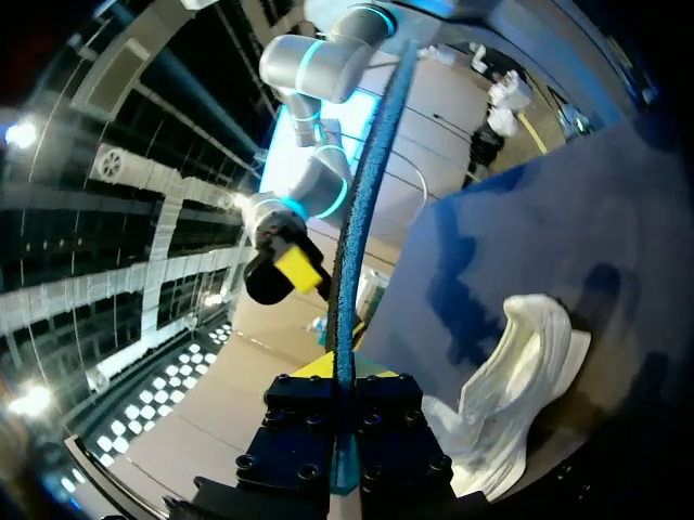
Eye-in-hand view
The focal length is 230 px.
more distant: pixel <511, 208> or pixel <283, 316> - pixel <283, 316>
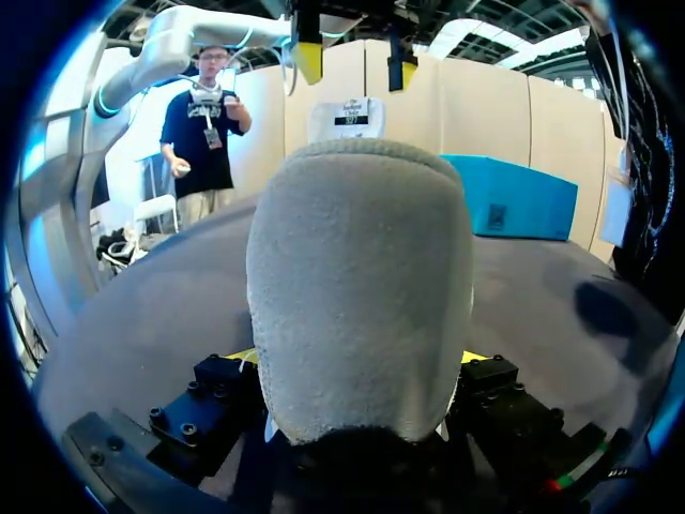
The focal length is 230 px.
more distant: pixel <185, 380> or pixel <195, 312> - pixel <195, 312>
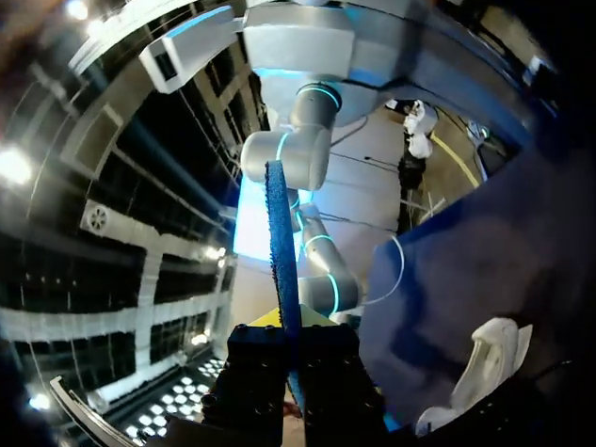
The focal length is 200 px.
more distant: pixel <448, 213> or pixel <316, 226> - pixel <316, 226>
